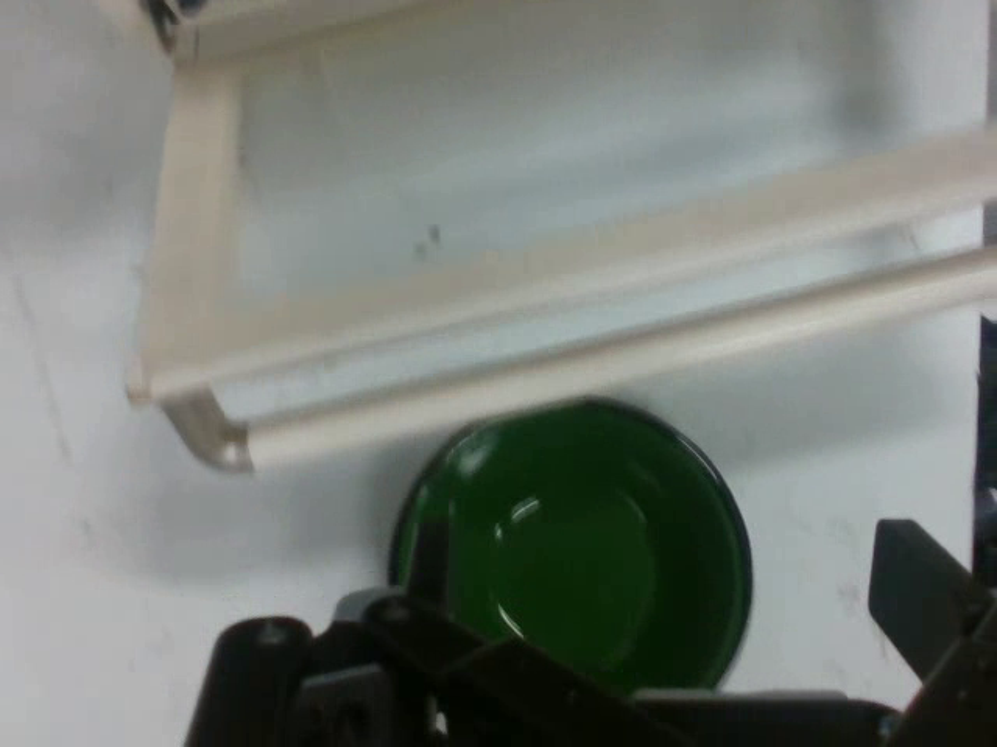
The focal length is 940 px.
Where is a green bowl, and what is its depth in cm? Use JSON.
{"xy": [597, 545], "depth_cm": 46.6}
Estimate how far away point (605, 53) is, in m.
0.51
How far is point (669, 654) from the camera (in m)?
0.45
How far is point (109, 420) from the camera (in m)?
0.50
